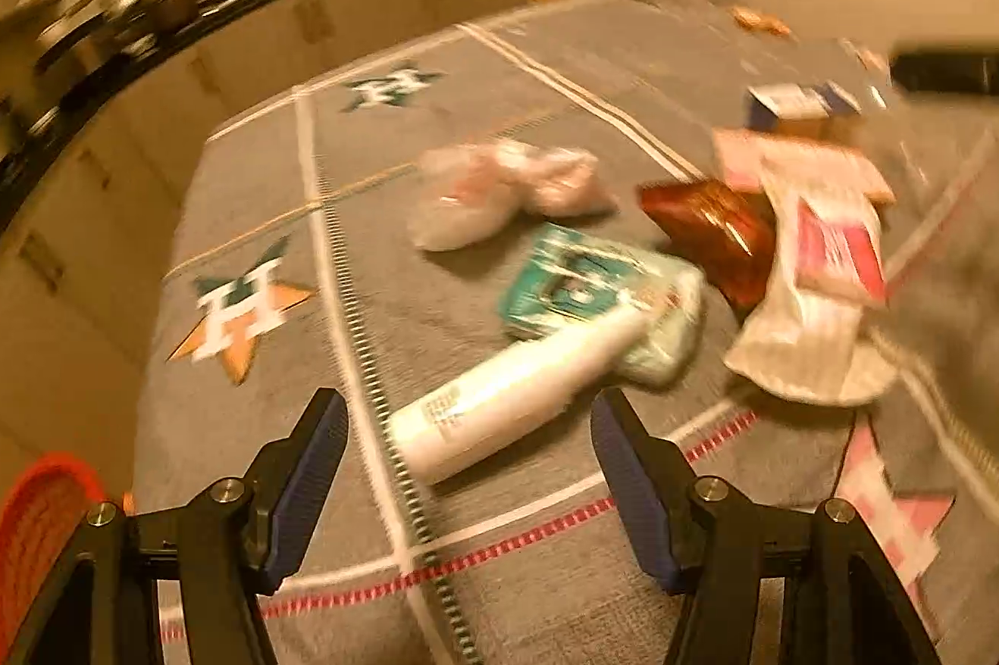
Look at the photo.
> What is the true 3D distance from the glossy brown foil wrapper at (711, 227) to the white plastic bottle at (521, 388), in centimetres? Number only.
10.7
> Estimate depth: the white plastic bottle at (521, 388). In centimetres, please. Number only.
14.9
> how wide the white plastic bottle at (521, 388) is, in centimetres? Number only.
2.9
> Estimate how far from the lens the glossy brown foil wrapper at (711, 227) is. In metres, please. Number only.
0.179
